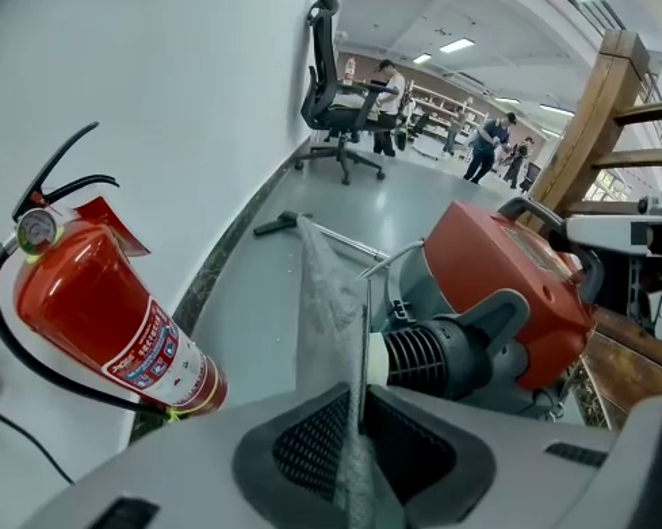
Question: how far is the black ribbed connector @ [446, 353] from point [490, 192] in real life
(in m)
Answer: ~3.356 m

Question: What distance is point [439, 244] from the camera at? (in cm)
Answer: ~19.1 cm

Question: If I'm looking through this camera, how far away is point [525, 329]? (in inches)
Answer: ~4.1 in

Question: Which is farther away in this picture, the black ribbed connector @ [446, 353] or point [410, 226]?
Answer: point [410, 226]

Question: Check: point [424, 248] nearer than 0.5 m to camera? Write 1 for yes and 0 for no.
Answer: 1

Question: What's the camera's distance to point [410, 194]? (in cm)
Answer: ~145.8 cm

